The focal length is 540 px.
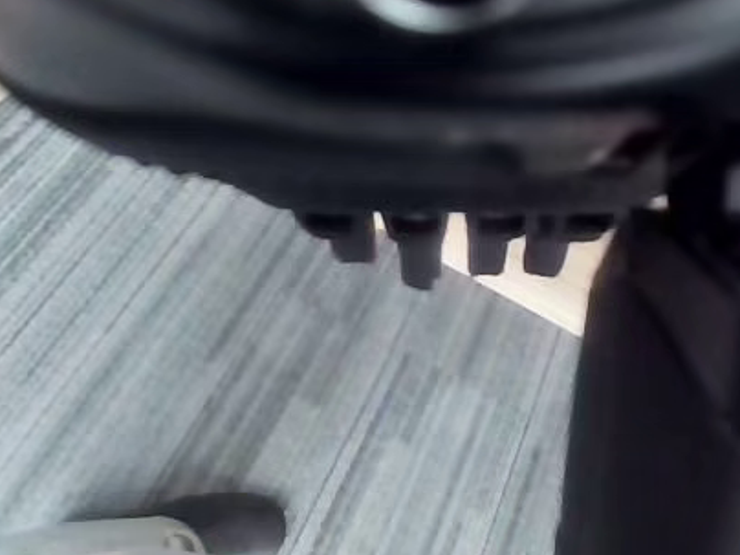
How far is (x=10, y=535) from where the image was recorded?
0.469m

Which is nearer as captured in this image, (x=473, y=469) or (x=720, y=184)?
(x=720, y=184)

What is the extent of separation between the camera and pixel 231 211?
0.583m

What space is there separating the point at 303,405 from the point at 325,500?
0.088 metres

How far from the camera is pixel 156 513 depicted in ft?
1.591

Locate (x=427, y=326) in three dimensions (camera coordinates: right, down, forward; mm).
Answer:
(62, 54, 571)

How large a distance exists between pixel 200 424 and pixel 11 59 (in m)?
0.494

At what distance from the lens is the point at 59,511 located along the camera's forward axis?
1.571ft

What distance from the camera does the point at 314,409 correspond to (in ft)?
1.735

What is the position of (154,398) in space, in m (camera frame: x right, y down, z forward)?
(-0.186, 0.108, 0.516)

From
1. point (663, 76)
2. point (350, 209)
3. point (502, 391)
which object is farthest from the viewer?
point (502, 391)

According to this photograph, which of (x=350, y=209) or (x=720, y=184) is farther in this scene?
(x=350, y=209)

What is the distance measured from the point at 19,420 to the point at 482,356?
1.350 feet

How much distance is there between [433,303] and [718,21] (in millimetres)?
545

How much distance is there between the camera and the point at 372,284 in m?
0.579

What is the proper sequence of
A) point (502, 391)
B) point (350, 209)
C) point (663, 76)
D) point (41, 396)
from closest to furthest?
point (663, 76), point (350, 209), point (41, 396), point (502, 391)

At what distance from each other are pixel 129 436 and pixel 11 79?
1.635 feet

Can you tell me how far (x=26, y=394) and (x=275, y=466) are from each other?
0.211 m

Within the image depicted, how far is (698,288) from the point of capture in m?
0.047

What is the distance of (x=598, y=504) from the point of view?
2.29 inches

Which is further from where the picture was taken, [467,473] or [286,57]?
[467,473]

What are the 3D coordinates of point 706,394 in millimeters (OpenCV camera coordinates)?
(30, 10, 44)

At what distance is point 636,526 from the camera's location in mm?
52
